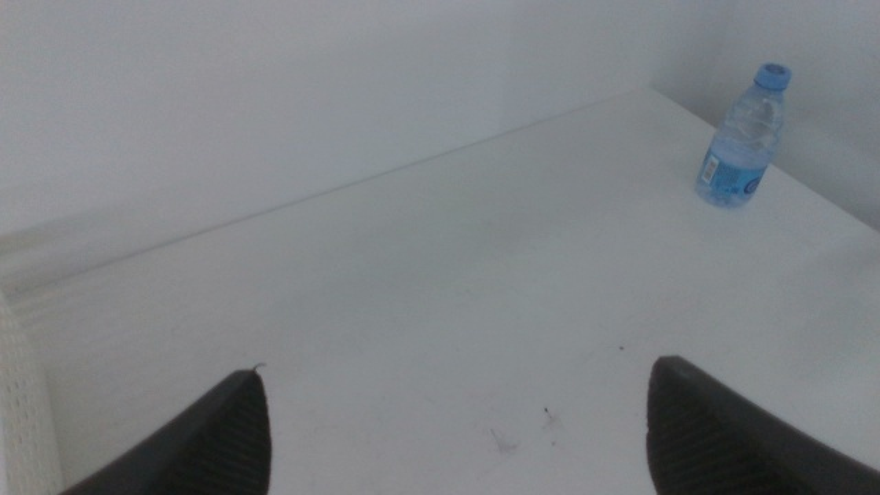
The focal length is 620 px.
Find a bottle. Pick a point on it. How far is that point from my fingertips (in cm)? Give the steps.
Where the fingertips would meet: pixel (461, 410), depth ≈ 11.9 cm
Bottle: pixel (740, 151), depth ≈ 65.8 cm
Forward = object depth - fingertip depth = 65.8 - 11.9 = 53.9 cm
Right of the fingertips ≈ 31.1 cm
Down from the fingertips ≈ -13.3 cm
Straight-line distance = √(forward² + right² + down²) = √(53.9² + 31.1² + (-13.3)²) = 63.6 cm
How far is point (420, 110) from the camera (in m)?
0.71
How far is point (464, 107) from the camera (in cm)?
74.6
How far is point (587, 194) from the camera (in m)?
0.74
